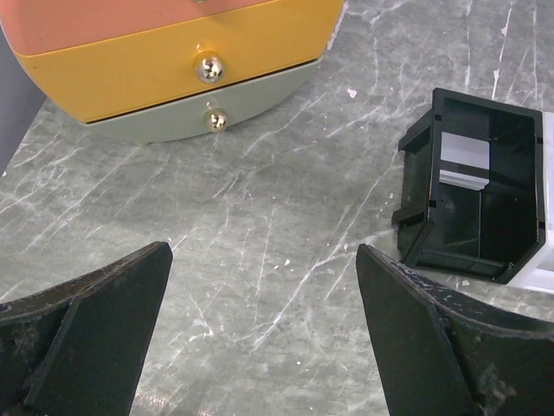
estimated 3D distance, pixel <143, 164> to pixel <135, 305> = 280 millimeters
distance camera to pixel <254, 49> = 262 millimeters
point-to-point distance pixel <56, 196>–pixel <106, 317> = 312 millimeters
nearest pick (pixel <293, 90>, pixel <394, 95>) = Pixel <293, 90>
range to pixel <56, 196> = 351 millimeters
